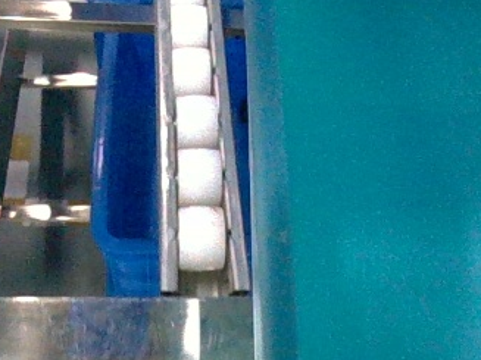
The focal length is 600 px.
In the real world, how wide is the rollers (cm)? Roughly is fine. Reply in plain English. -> Looks like 2 cm.
